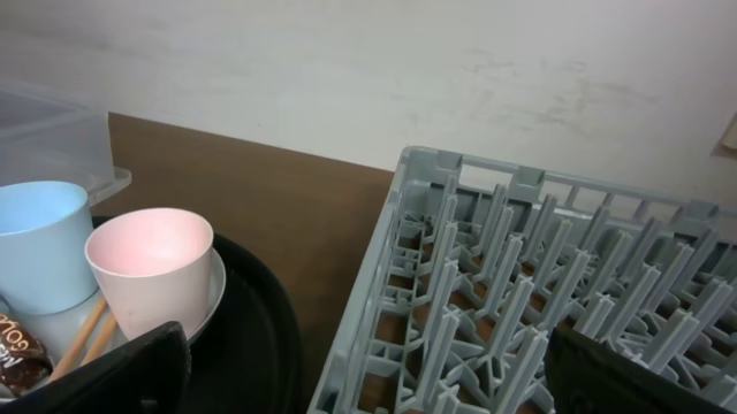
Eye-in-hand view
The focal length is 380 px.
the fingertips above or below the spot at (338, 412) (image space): above
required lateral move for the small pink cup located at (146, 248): left
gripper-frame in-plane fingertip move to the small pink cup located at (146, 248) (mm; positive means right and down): (-164, 73)
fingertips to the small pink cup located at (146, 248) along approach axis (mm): 166
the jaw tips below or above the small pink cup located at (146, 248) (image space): below
